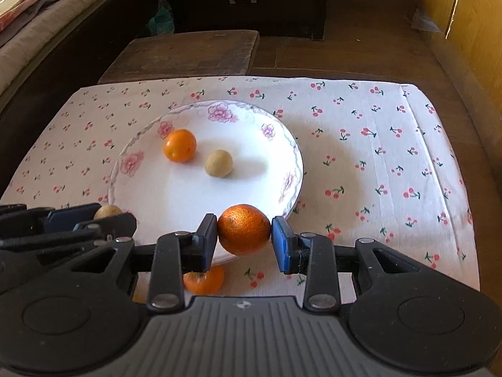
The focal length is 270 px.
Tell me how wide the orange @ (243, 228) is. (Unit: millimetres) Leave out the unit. 27
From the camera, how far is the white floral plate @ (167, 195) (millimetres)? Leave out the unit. 258
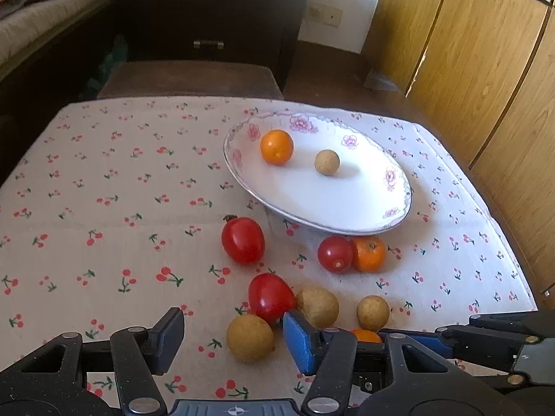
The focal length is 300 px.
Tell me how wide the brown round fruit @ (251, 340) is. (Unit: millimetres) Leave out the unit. 28
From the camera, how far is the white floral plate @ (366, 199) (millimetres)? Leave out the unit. 280
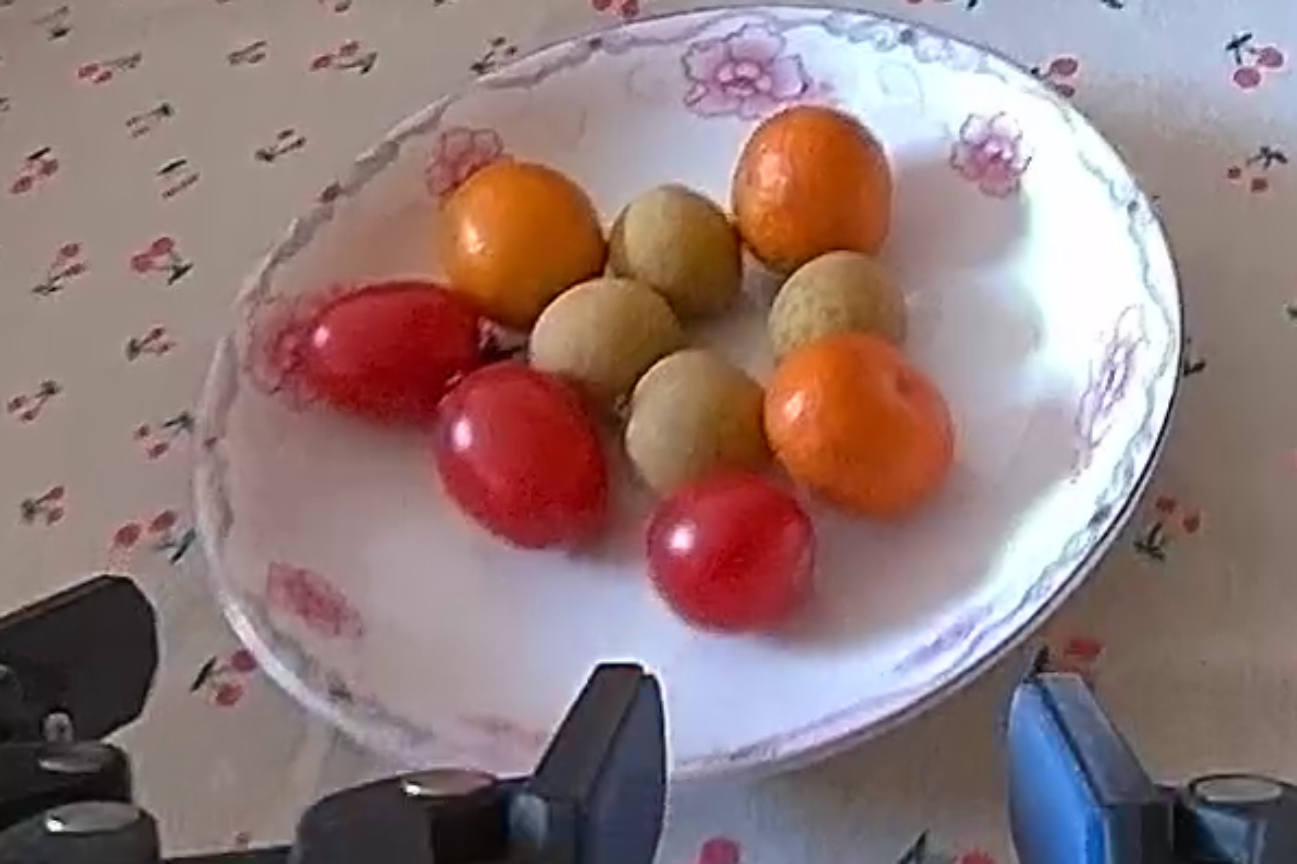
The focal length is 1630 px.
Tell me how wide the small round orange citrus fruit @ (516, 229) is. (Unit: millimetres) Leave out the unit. 32
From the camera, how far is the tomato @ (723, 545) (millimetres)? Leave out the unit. 267
